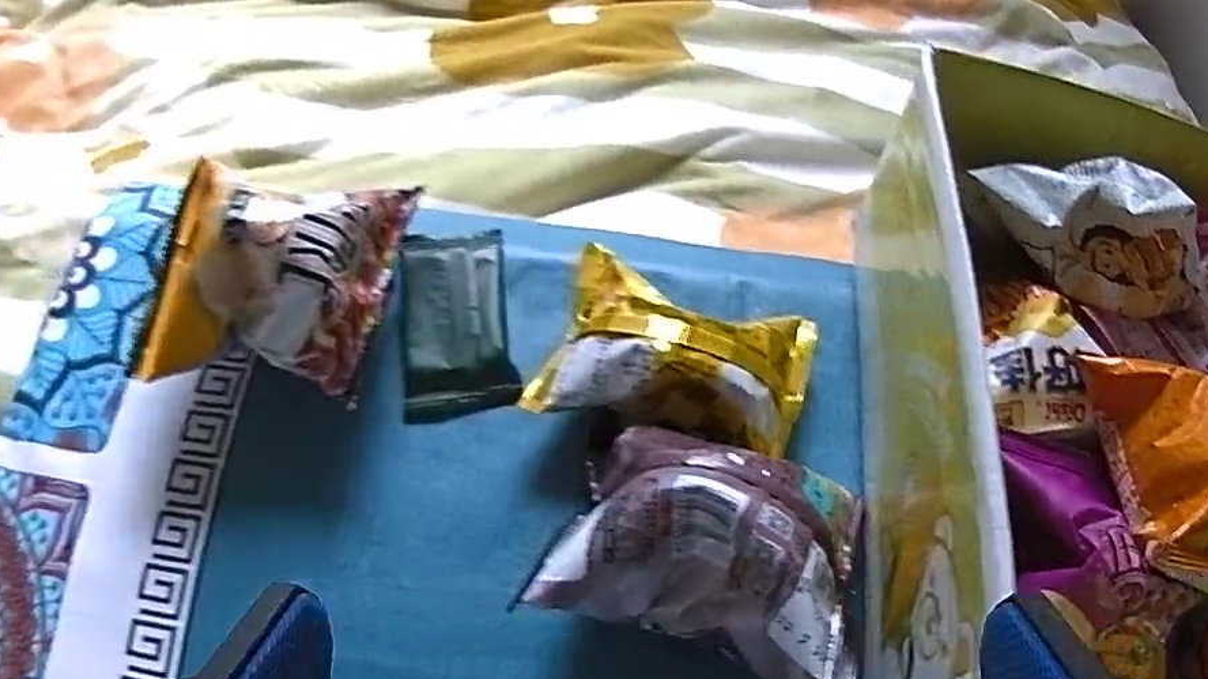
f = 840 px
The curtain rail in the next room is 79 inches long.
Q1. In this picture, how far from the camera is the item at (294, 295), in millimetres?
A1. 303 mm

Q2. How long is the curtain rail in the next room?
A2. The curtain rail is 79 inches long.

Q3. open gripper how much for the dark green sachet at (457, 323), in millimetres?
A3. 50 mm

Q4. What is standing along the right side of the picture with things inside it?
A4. An open box of packets

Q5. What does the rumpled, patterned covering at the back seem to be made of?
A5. Soft woven fabric

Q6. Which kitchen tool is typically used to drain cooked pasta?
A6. A colander

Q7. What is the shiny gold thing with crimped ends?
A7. It is a small sealed wrapper, probably holding a snack.

